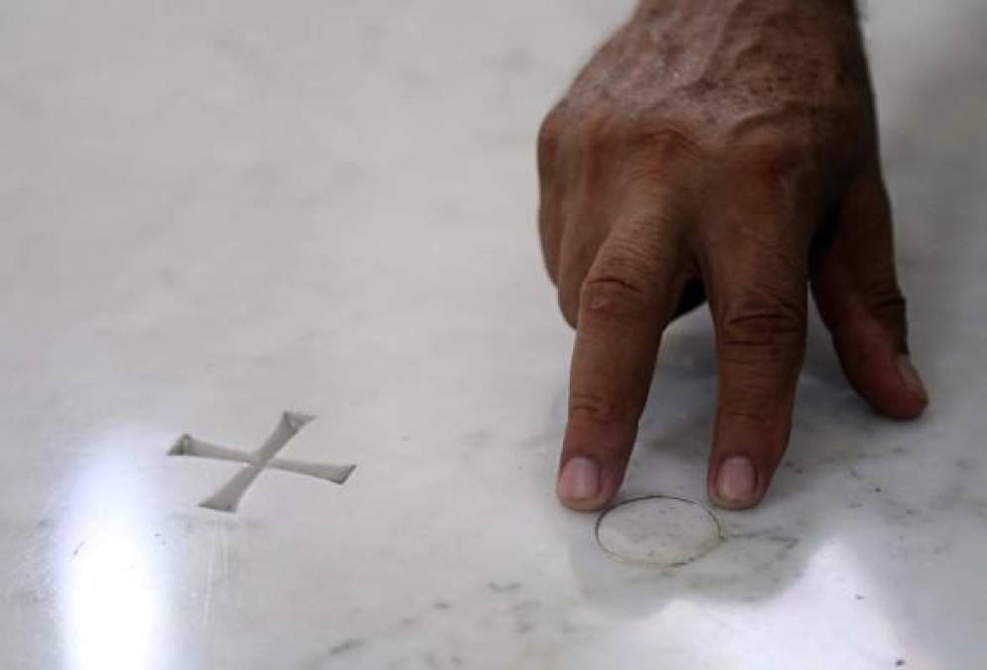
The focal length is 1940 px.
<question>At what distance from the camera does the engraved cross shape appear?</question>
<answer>41.0 centimeters.</answer>
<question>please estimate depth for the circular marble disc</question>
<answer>37.8 centimeters.</answer>
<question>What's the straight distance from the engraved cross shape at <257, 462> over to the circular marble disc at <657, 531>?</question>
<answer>8.9 centimeters.</answer>
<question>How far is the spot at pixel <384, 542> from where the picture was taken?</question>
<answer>38.2 centimeters.</answer>
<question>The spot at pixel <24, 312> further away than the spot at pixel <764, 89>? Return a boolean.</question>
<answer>True</answer>
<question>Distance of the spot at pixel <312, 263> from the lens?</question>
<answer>49.3 centimeters.</answer>
